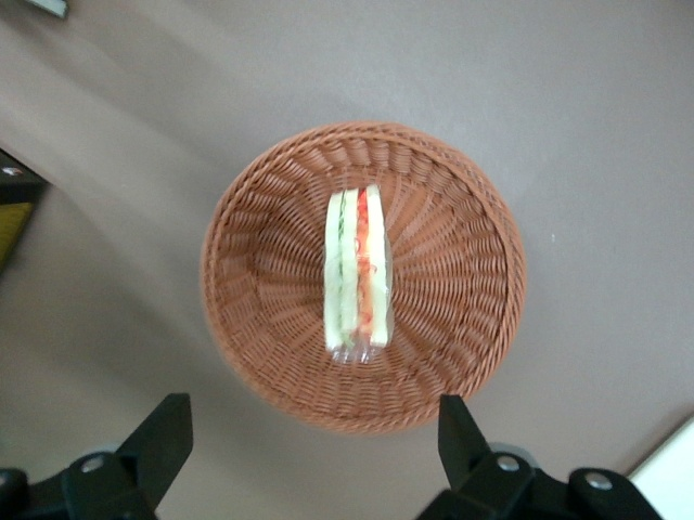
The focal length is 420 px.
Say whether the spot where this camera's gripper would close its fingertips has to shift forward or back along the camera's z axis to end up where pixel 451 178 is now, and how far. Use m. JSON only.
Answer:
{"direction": "forward", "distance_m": 0.201}

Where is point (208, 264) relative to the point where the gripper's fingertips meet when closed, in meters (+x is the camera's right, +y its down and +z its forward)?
(-0.118, -0.053, 0.225)

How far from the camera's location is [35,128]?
0.419m

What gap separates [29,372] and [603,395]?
2.112 feet

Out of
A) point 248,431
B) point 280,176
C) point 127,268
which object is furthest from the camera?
point 248,431

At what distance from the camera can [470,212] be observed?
381mm

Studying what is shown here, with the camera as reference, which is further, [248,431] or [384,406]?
[248,431]

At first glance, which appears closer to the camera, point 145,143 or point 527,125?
point 527,125

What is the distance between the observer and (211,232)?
379mm

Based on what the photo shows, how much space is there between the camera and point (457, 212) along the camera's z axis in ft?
1.308

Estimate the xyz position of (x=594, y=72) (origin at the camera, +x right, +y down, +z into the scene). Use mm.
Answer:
(221, -175, 377)

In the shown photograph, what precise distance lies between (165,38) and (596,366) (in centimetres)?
54.2

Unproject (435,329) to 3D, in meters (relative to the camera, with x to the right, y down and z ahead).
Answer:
(0.087, 0.065, 0.428)

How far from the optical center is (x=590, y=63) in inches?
14.79

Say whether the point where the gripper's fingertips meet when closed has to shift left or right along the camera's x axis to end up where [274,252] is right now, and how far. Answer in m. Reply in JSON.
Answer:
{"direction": "left", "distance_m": 0.063}

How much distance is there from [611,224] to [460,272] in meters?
0.153

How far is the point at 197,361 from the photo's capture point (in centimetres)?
46.8

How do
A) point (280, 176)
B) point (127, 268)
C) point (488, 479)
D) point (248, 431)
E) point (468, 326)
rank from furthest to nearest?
point (248, 431) → point (127, 268) → point (468, 326) → point (280, 176) → point (488, 479)

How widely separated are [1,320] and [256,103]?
14.90 inches

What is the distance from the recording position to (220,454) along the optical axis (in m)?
0.495

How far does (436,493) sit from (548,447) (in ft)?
0.451

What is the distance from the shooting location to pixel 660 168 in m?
0.392

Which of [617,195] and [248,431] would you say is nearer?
[617,195]

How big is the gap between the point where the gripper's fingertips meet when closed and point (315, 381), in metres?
0.284

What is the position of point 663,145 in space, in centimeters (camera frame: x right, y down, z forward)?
(29.0, -11.1, 38.7)

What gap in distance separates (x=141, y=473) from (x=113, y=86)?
0.411m

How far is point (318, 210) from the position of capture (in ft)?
1.329
